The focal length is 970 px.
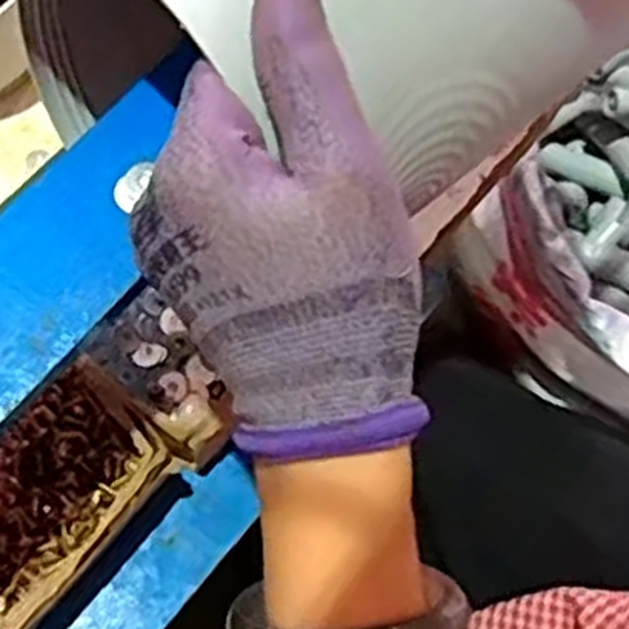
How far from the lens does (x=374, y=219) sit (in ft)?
0.84

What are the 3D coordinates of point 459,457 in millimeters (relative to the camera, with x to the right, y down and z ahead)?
(84, 85, 610)

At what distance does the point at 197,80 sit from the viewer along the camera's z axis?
26.5 centimetres

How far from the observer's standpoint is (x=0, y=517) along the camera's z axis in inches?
15.28

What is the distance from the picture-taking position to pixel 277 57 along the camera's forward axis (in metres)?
0.26

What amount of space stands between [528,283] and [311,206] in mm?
464

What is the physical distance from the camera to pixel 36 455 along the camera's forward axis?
0.40 metres

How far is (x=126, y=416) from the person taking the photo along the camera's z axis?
0.40m

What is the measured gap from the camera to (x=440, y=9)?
308 millimetres

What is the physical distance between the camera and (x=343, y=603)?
26.8 centimetres

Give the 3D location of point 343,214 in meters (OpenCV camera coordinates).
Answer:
(0.007, -0.026, 0.254)

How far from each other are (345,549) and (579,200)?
743mm

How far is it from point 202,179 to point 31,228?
8.6 cm

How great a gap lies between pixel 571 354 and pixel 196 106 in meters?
0.50

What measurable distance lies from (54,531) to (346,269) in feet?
0.69

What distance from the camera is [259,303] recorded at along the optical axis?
0.26m

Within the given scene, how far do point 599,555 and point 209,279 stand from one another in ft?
1.30

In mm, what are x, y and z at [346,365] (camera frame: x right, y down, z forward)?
(8, 13, 260)
